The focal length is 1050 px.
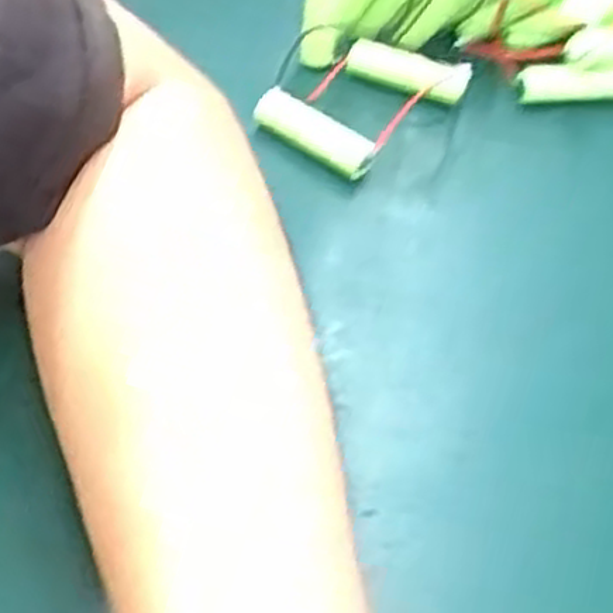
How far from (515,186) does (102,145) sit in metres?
0.19

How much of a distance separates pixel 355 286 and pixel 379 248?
21 millimetres

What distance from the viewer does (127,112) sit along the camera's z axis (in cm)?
29.5

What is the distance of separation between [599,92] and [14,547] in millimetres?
301

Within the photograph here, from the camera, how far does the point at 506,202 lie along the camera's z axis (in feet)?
1.35

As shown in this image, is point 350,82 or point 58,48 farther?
point 350,82

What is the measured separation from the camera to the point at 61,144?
26.8 cm

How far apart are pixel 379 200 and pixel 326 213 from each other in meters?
0.02

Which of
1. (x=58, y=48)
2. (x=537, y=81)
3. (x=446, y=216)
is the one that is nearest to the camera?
(x=58, y=48)

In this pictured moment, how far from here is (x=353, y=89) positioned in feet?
1.46

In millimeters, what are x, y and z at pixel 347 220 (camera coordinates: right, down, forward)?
(15, -33, 399)

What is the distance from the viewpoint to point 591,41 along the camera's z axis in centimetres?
43.7

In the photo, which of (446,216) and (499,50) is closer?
(446,216)

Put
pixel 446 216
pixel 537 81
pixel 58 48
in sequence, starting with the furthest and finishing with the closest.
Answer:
pixel 537 81
pixel 446 216
pixel 58 48

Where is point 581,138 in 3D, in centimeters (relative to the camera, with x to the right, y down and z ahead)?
(11.4, -7.0, 44.2)

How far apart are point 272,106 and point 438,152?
7.1 cm

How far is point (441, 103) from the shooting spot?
0.43m

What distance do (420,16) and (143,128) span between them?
193 mm

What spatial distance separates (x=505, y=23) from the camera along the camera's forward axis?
1.460ft

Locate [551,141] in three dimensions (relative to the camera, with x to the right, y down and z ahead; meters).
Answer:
(0.101, -0.069, 0.439)

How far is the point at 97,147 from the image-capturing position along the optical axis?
28.2cm

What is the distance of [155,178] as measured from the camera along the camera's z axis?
11.50 inches
